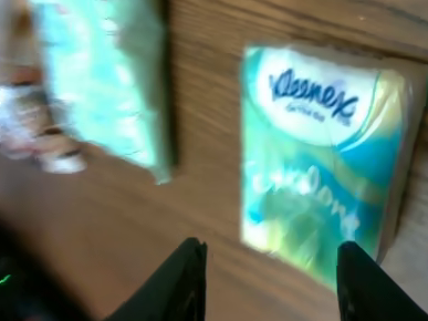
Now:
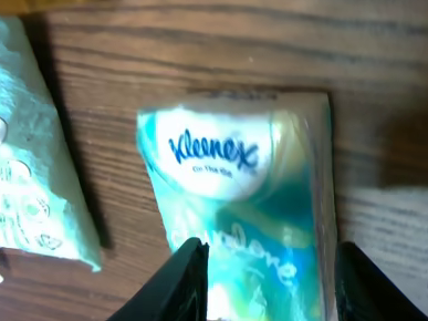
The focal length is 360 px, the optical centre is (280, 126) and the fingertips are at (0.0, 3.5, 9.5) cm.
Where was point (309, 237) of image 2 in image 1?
[381, 196]
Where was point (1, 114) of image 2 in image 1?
[120, 22]
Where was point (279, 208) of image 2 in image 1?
[362, 161]
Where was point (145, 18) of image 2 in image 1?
out of view
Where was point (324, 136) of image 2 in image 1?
[419, 108]
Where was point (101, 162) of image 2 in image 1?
[188, 88]
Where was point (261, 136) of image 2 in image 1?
[364, 90]
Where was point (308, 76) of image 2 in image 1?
[416, 46]
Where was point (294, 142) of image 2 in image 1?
[395, 103]
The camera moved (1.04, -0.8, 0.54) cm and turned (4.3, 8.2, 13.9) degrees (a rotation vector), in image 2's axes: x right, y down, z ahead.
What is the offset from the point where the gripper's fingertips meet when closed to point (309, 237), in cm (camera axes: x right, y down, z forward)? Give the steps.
In image 1: (381, 196)
Lens distortion: small
With the camera's turn undone = (381, 196) rotated by (-4.3, -8.2, -13.9) degrees = (345, 202)
Parallax in x = 345 − 309 = 36 px
Pixels from centre = 345 − 280 = 65 px
Depth = (focal length × move right − pixels from centre × move ahead) / parallax = (360 × 1.04 − 65 × 0.54) / 36 = (374.4 − 35.1) / 36 = 339.3 / 36 = 9.4 cm
Right of the camera = (x − centre x) × depth / focal length = (309 − 280) × 9.4 / 360 = 0.8 cm
Down from the camera = (y − centre y) × depth / focal length = (237 − 126) × 9.4 / 360 = 2.9 cm
Offset = (right, down, depth) − fingertips = (0.8, 2.9, 9.4) − (0.0, 3.5, 9.5) = (0.8, -0.6, -0.1) cm
If I closed now, would that point be between the fingertips? yes
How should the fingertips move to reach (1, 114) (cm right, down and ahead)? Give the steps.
In image 1: (120, 22)
Lens distortion: small
With the camera's turn undone = (120, 22) rotated by (-4.3, -8.2, -13.9) degrees = (38, 94)
Parallax in x = 38 − 1 = 37 px
Pixels from centre = 38 − 280 = -242 px
Depth = (focal length × move right − pixels from centre × move ahead) / parallax = (360 × 1.04 − (-242) × 0.54) / 37 = (374.4 − (-130.68)) / 37 = 505.08 / 37 = 13.7 cm
Right of the camera ≈ -10.8 cm
Down from the camera ≈ -0.5 cm
Offset = (right, down, depth) − fingertips = (-10.8, -0.5, 13.7) − (0.0, 3.5, 9.5) = (-10.8, -4.0, 4.2) cm
If I closed now, would that point be between the fingertips? no
